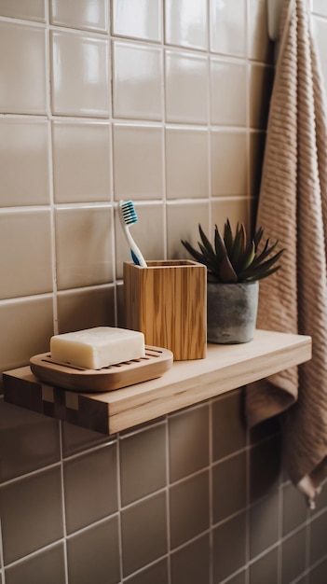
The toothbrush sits 1105 mm from the camera.
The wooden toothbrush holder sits 1071 mm from the camera.
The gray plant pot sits 1149 mm from the camera.
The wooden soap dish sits 955 mm from the camera.
